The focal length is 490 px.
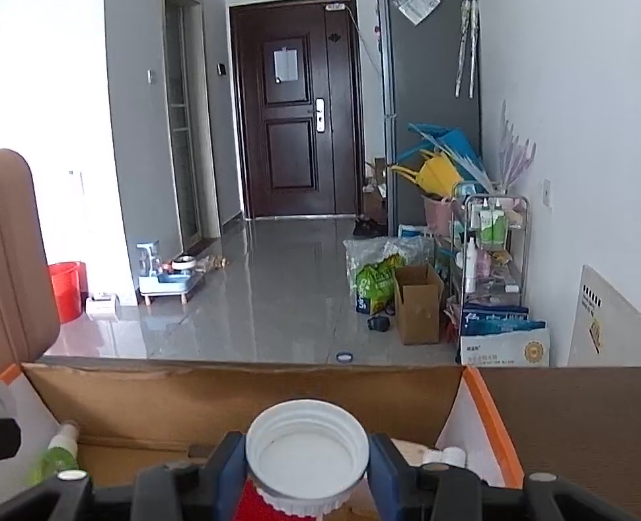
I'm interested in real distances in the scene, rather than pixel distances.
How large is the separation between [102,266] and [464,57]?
2403 mm

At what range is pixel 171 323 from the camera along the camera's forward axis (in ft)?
8.274

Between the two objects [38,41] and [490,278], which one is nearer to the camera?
[490,278]

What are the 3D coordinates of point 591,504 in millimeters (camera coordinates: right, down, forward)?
(49, 42, 70)

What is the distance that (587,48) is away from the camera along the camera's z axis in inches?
44.51

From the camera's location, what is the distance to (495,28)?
214.2cm

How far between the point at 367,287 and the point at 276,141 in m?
2.585

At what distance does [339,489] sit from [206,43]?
4.196 meters

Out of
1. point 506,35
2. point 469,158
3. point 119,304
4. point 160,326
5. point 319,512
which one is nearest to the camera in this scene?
point 319,512

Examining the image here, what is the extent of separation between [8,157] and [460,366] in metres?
0.432

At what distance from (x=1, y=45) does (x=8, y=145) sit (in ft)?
2.130

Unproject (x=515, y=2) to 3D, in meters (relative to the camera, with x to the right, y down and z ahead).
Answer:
(0.800, -1.097, 1.738)

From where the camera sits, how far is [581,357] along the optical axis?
1.180 metres

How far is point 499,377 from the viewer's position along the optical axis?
1.327 ft

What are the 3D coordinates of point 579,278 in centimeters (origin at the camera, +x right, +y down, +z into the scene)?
(74.0, 3.2, 127.4)

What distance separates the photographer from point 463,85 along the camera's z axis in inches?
103.28

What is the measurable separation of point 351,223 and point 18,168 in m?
4.043

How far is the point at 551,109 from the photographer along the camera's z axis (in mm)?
1477

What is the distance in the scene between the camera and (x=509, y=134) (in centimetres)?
204.1

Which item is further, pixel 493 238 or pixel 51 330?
pixel 493 238

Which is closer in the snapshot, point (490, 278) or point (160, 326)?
point (490, 278)

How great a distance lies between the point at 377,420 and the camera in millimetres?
307

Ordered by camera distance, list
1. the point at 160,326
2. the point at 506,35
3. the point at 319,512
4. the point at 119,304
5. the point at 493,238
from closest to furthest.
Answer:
the point at 319,512 < the point at 493,238 < the point at 506,35 < the point at 160,326 < the point at 119,304
